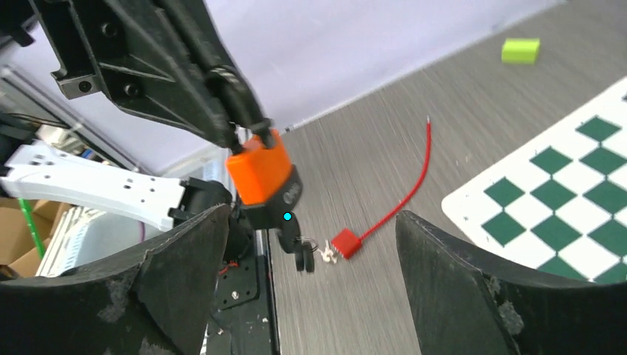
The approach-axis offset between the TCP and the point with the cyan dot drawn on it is 1.3 centimeters.
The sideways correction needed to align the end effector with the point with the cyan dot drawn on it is 1.2 centimeters to the left.
